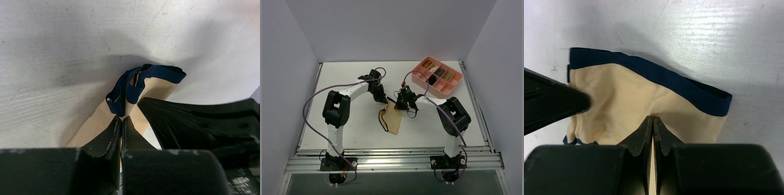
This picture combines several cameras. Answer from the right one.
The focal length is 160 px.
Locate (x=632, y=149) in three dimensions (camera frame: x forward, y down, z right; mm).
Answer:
(73, 24, -9)

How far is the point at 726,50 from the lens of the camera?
11.6cm

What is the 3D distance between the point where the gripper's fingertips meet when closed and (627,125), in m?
0.029

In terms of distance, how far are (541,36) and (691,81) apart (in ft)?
0.695

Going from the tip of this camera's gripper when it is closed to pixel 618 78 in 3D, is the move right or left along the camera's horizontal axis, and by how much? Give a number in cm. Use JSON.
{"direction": "left", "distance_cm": 2.9}

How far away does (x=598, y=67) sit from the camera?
0.140 metres

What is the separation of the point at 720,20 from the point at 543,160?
0.125 m

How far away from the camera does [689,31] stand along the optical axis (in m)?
0.124

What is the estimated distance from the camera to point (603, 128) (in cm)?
17.0

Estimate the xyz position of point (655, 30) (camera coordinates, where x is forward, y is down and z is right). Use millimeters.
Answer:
(136, -57, 2)

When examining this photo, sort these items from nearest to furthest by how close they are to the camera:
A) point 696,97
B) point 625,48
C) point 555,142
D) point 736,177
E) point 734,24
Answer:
point 736,177 < point 734,24 < point 696,97 < point 625,48 < point 555,142

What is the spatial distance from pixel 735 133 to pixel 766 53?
6.5 centimetres

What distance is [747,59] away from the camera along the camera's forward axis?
11.1 cm

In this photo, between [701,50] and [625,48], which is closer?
[701,50]

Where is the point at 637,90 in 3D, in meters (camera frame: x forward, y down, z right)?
(0.147, -0.006, -0.014)

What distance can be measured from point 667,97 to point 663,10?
7.2cm

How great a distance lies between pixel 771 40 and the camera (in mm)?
102

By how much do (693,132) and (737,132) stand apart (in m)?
0.035

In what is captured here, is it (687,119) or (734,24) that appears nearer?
(734,24)

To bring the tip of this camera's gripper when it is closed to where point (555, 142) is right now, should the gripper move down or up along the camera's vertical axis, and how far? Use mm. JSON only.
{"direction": "down", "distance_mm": 66}

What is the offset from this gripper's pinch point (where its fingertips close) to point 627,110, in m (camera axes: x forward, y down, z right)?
(0.009, -0.006, -0.023)

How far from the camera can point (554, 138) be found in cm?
28.9

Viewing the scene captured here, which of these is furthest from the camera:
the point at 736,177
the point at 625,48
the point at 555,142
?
the point at 555,142

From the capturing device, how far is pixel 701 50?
4.87 inches

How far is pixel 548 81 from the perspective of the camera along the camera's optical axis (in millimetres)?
116

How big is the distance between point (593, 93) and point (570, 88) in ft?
0.070

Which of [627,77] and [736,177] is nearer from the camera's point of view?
[736,177]
